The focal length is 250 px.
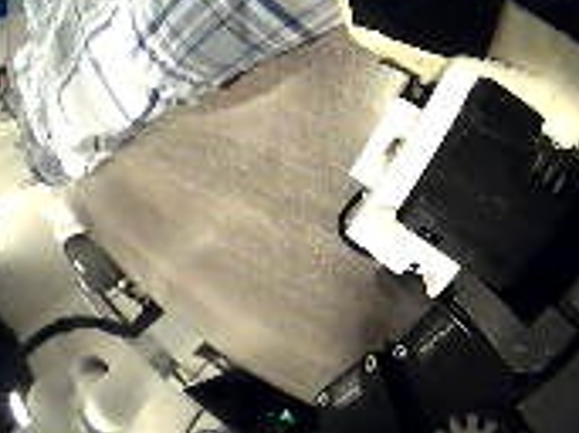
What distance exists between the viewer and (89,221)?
0.398 m

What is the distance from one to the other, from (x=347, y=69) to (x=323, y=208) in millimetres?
51

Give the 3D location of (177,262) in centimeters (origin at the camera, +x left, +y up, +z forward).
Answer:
(9.9, -4.2, 21.7)

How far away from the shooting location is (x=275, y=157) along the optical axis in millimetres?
95

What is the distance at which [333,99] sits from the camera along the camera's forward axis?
0.070m

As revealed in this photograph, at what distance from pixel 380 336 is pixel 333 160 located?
9.6 centimetres

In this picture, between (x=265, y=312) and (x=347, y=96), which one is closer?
(x=347, y=96)

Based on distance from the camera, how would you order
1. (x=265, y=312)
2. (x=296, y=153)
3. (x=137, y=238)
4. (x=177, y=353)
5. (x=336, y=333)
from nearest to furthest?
(x=296, y=153) < (x=336, y=333) < (x=265, y=312) < (x=137, y=238) < (x=177, y=353)

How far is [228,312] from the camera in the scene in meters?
0.215

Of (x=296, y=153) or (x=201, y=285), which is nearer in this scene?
(x=296, y=153)

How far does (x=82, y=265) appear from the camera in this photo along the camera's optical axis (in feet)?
4.375

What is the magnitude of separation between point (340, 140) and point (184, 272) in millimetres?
197

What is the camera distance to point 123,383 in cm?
35.4

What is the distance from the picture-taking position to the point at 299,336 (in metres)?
0.169

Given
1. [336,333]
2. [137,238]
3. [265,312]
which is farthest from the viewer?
[137,238]

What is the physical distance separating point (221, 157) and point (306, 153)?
1.74 inches

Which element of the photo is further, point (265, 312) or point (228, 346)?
point (228, 346)

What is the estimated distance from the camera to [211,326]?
27.0 centimetres

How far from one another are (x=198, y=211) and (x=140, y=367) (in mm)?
409

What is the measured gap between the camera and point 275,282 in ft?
0.473

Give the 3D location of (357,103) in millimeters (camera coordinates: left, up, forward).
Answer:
(-19, 32, 67)

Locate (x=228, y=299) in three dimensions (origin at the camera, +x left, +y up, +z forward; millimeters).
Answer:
(48, -66, 197)

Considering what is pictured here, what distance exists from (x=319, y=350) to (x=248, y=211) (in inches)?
4.38
